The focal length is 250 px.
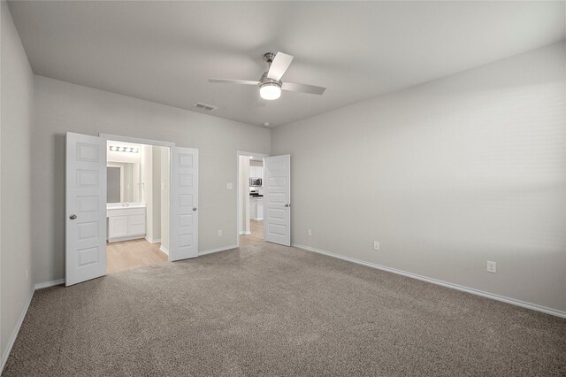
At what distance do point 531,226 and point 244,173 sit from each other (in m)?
6.09

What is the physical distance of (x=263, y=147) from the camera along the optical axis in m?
5.84

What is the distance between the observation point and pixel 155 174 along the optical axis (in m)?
5.56

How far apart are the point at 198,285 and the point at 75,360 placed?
1496mm

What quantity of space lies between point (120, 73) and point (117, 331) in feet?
9.68

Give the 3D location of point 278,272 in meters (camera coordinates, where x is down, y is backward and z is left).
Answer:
(1.29, -3.78, 0.07)

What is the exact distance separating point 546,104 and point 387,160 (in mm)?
1759

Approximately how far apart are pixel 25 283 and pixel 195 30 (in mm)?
3095

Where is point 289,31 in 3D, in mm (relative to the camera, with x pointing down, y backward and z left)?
(-1466, -2297, -62)

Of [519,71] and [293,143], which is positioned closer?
[519,71]

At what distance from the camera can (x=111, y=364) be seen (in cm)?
180

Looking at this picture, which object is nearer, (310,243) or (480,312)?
(480,312)

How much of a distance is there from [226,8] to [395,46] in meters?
1.71

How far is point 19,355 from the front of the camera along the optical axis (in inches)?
74.0

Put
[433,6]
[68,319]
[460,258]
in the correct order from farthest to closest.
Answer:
[460,258] > [68,319] > [433,6]

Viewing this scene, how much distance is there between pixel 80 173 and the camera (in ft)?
10.9

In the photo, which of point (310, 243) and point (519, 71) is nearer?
point (519, 71)

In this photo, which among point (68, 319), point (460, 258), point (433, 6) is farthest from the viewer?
point (460, 258)

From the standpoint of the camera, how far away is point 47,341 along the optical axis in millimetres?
2057

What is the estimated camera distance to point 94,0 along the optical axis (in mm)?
1931

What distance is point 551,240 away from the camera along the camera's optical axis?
2553 millimetres

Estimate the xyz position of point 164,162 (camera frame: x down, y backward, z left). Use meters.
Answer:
(-0.51, -4.79, 2.30)

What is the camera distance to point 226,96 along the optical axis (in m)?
3.90
